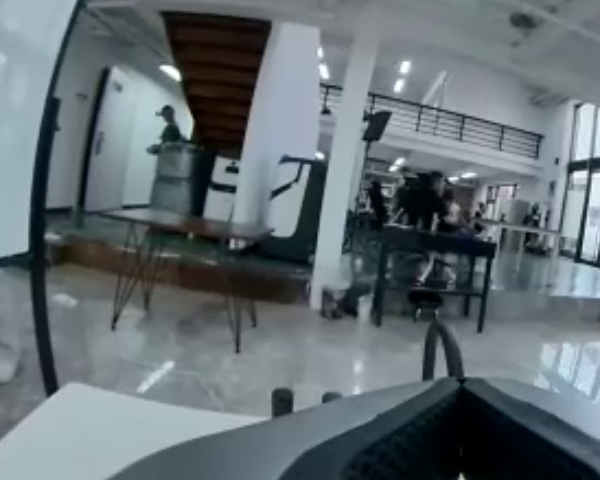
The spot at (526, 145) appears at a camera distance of 427 cm.
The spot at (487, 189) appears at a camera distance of 473 cm.
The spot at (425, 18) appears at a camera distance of 270 cm.
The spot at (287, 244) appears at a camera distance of 357 cm.
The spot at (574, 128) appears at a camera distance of 376 cm.
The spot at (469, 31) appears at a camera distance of 264 cm.
